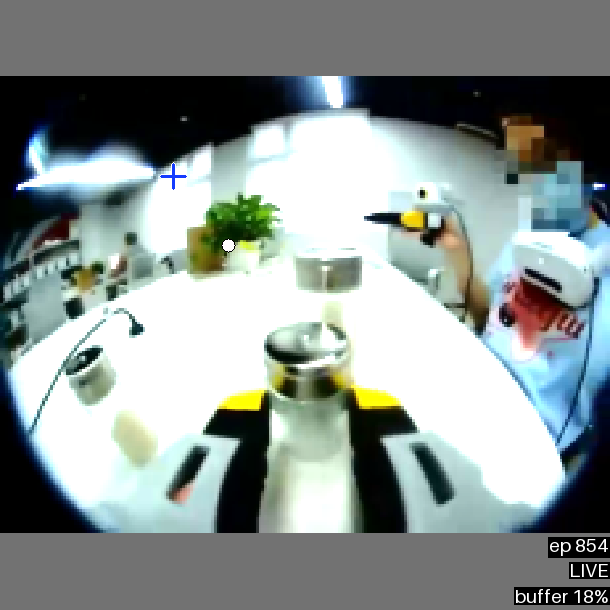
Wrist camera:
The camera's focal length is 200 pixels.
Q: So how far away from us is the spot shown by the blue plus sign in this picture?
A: The camera is separated from the spot shown by the blue plus sign by 2.471 m.
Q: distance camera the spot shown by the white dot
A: The z-distance from the camera to the spot shown by the white dot is 0.823 m.
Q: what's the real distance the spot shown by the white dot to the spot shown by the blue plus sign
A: The distance from the spot shown by the white dot to the spot shown by the blue plus sign is 3.425 m.
